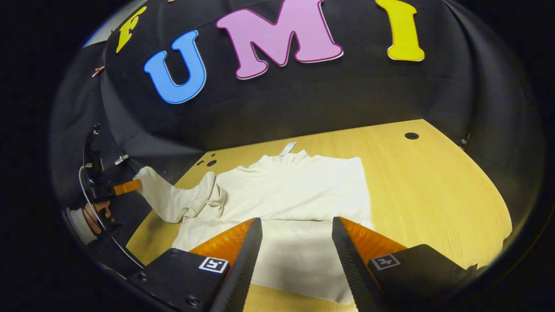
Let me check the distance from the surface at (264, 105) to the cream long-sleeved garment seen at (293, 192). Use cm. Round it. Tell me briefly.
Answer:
The surface at (264, 105) and the cream long-sleeved garment seen at (293, 192) are 38 centimeters apart.
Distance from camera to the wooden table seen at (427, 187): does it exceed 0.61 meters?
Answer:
Nope
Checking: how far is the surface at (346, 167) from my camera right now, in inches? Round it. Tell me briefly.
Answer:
The surface at (346, 167) sits 17 inches from the camera.
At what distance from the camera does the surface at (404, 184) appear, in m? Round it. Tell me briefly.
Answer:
The distance between the lens and the surface at (404, 184) is 0.31 meters.
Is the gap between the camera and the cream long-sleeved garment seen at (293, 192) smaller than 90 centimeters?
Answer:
Yep
